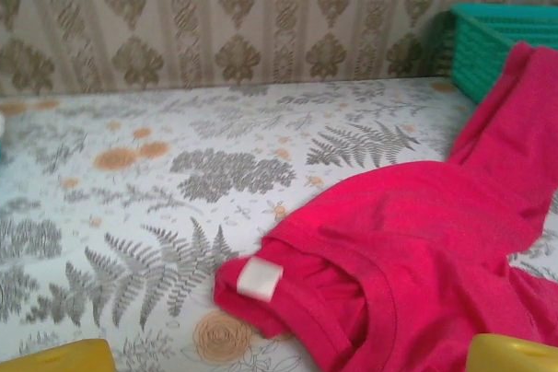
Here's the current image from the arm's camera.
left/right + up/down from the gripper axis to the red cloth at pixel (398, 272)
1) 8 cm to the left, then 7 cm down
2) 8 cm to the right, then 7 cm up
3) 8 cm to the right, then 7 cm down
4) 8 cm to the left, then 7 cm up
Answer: 3
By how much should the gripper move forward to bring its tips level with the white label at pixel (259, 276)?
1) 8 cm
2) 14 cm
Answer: 2
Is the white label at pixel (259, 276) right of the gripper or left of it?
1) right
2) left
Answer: 2
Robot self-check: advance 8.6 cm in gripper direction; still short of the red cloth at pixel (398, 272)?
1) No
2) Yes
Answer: 2
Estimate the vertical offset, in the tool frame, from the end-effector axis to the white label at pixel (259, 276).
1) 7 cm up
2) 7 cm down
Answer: 2
